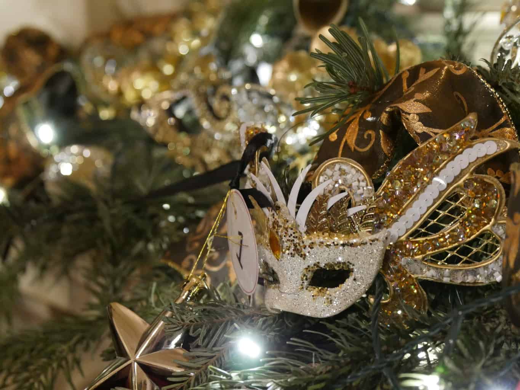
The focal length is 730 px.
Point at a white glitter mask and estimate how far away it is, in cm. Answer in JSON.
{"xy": [319, 240], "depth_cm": 38.1}
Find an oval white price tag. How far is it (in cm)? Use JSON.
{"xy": [242, 242], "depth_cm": 39.7}
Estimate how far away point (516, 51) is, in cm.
43.7
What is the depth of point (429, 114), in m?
0.398
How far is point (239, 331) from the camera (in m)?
0.403
